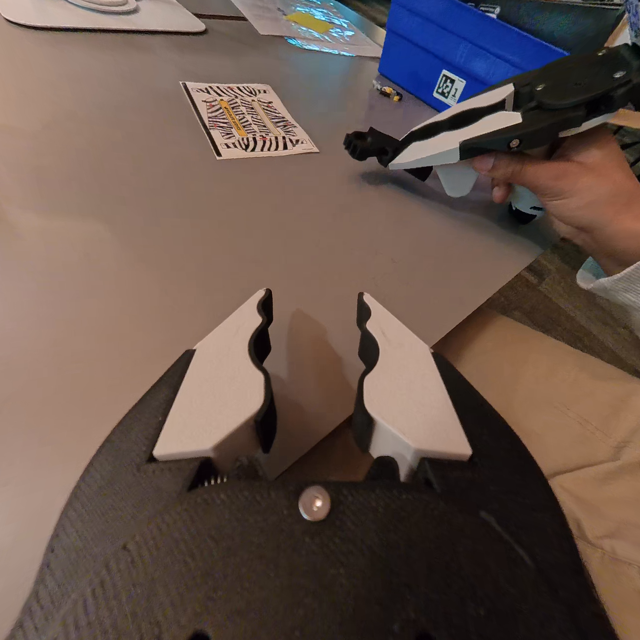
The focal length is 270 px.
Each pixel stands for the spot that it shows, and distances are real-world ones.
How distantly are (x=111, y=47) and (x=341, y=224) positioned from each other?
355mm

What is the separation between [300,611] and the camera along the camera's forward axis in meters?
0.04

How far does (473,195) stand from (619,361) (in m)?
1.52

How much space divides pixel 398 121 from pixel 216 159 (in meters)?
0.26

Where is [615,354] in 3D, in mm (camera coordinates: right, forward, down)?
(1348, 1227, 158)

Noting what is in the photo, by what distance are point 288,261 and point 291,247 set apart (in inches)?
0.58

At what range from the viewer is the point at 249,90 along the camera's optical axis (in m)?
0.32

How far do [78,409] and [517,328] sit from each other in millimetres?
331

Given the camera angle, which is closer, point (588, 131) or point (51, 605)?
point (51, 605)

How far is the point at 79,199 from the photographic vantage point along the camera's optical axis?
188 mm

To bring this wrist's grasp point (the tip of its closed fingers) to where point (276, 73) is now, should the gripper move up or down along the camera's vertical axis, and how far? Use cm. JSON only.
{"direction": "up", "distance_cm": 31.9}

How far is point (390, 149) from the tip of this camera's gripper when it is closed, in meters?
0.18

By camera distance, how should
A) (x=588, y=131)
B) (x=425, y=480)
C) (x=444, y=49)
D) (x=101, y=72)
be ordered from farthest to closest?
(x=444, y=49) → (x=101, y=72) → (x=588, y=131) → (x=425, y=480)

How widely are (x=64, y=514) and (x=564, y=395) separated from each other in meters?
0.33

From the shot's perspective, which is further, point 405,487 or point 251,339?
point 251,339

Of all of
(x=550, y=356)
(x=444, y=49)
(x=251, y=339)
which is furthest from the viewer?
(x=444, y=49)

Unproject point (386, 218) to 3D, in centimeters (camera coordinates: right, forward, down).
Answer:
(6.2, 24.9, -9.4)

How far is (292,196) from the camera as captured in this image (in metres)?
0.24

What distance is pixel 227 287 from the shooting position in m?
0.18

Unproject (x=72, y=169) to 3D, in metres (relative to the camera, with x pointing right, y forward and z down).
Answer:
(-0.186, 0.201, -0.113)

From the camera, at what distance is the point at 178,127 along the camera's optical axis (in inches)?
10.09

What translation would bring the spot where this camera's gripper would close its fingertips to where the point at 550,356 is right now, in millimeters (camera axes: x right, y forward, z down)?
(215, 98, 49)

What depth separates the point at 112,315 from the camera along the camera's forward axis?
15.2cm

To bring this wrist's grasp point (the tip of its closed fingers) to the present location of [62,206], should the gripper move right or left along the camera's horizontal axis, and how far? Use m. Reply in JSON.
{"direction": "left", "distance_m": 0.175}

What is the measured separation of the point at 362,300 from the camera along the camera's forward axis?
12.8 cm

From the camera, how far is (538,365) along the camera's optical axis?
0.24 meters

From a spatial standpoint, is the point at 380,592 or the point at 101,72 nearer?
the point at 380,592
